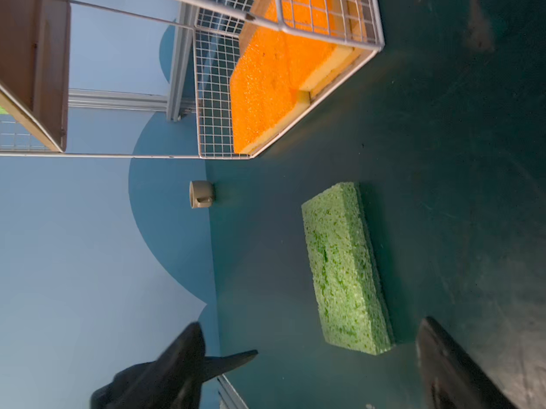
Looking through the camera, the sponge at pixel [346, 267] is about 23 cm away.
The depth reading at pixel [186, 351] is 9 cm.
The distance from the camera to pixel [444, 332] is 8 cm.
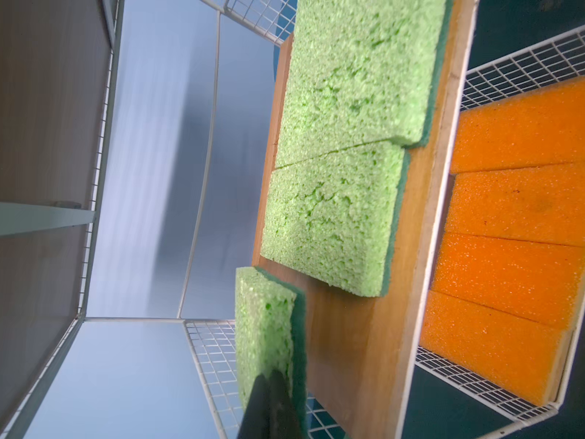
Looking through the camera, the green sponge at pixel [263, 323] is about 8 cm away.
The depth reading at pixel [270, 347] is 8 cm.
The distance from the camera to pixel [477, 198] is 30 cm.
